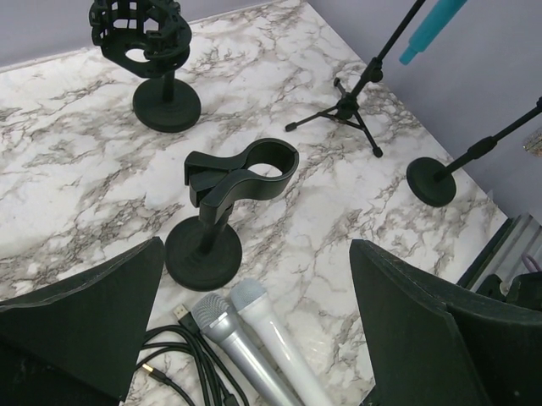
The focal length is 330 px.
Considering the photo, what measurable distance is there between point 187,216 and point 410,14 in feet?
1.398

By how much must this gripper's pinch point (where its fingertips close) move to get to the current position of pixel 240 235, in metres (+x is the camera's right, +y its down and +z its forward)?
(-0.043, 0.025, 0.357)

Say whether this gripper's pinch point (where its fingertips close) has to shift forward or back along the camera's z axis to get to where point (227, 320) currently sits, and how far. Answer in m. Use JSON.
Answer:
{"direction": "forward", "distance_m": 0.255}

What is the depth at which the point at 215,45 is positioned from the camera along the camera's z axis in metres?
0.658

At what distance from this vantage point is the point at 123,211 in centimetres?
46.8

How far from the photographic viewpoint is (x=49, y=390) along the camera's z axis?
2.86 inches

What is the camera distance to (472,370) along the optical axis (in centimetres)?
6.2

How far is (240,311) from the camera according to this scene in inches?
16.61

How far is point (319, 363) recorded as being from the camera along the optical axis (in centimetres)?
46.2

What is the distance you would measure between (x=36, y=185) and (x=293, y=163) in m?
0.374

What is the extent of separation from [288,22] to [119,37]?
19.08 inches

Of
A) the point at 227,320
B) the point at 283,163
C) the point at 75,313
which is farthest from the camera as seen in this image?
the point at 227,320

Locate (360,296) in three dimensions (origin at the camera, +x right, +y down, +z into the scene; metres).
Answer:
(0.035, 0.036, 0.134)

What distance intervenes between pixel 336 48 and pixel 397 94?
181 millimetres

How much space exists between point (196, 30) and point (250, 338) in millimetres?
588

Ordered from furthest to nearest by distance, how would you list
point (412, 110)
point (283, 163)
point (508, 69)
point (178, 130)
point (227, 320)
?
point (412, 110) > point (508, 69) > point (178, 130) > point (227, 320) > point (283, 163)

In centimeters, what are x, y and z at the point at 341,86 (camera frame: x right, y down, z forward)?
(14.0, -24.6, 67.4)

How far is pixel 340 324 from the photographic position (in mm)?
494

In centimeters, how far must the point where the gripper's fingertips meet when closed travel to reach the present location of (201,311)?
28.8

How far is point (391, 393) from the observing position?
0.101 meters

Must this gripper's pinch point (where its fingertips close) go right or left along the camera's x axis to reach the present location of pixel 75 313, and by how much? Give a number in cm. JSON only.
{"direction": "left", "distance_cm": 4.2}

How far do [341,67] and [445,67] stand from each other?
0.709 ft

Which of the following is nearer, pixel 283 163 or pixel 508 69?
pixel 283 163

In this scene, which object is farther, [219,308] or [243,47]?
[243,47]

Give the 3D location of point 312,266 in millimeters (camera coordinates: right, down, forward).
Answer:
(62, 94, 520)

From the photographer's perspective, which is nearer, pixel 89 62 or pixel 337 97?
pixel 89 62

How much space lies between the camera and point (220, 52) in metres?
0.653
